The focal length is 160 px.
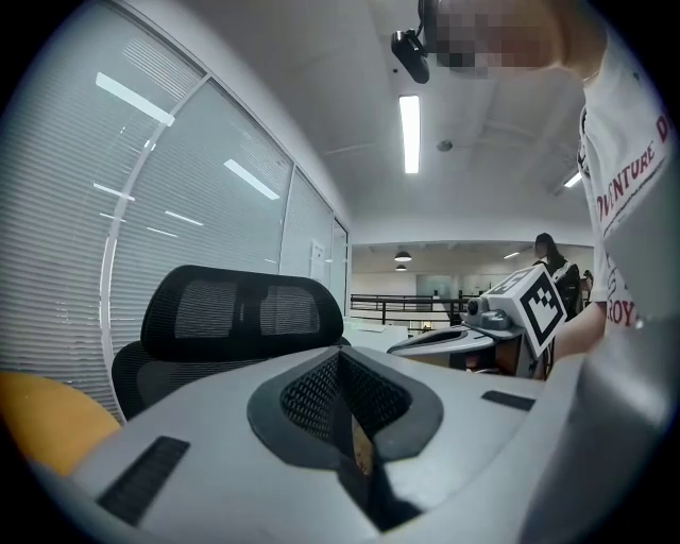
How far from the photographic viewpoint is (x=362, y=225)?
10.746 ft

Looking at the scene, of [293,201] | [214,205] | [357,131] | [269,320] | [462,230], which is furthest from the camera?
[462,230]

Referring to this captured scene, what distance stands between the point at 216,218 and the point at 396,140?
247.7 cm

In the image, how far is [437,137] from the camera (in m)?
1.835

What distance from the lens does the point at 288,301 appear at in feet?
1.076

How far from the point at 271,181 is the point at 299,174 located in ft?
1.601

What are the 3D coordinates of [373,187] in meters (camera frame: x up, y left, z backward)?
(1.693, -0.674, -3.015)

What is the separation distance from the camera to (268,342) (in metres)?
0.286

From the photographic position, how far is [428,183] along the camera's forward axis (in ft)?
9.200

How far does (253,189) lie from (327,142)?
174.0cm

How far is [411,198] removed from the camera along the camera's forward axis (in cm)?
294.3

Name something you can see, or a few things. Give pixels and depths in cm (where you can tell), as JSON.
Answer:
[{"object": "dark strap", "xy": [375, 494]}, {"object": "chair", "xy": [240, 315], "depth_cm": 26.9}]

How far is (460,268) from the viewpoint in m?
3.764

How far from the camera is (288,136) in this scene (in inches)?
50.93

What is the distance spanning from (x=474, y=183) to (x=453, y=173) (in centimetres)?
53.4

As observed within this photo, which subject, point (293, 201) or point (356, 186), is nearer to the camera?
point (293, 201)

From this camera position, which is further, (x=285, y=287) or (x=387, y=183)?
(x=387, y=183)

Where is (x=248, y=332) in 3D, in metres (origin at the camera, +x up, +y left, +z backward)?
(-0.117, 0.175, -0.268)
